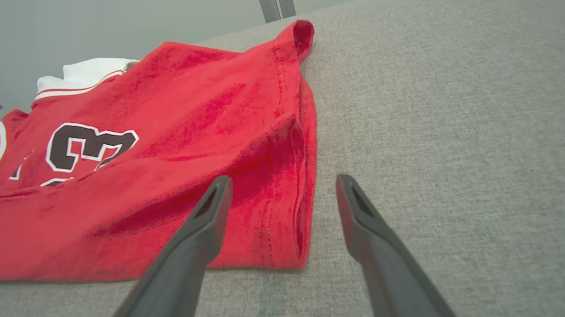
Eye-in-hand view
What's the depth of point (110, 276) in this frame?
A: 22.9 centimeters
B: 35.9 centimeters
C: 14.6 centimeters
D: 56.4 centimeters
C
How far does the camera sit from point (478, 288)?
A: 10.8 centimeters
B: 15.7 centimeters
A
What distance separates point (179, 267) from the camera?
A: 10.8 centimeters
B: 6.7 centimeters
B
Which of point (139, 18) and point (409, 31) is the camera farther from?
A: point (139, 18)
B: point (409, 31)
A
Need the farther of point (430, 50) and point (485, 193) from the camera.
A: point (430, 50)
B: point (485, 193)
A
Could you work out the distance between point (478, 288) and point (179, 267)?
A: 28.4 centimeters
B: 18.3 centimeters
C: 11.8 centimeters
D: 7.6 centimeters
C
